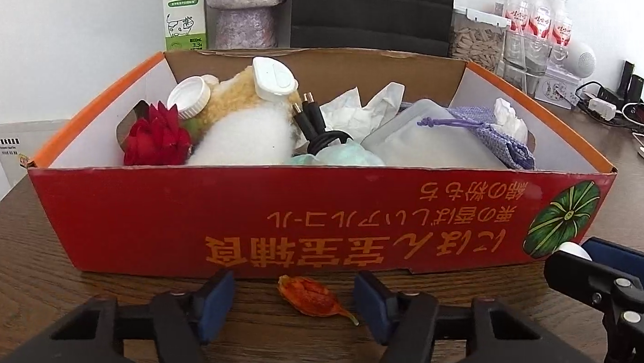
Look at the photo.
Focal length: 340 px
Operator: Tell me if the white cap @ (190, 96) would slide into a 54 mm opening without touching the sides.
Robot: yes
Operator: Which would the camera see as farther away: the red cardboard box @ (271, 220) or the white cap @ (190, 96)?
Robot: white cap
Operator: Estimate the real-world distance between the red cardboard box @ (271, 220) and the red flower @ (157, 141). Use mm.
Robot: 99
